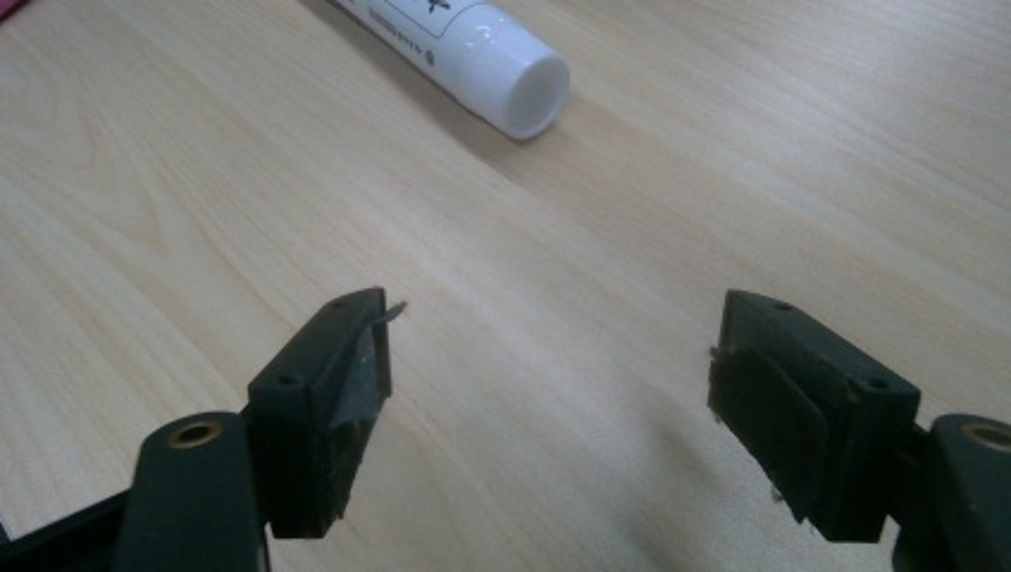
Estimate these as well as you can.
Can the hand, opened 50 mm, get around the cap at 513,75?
yep
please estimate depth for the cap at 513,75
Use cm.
15 cm
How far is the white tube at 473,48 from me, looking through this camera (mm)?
152 mm
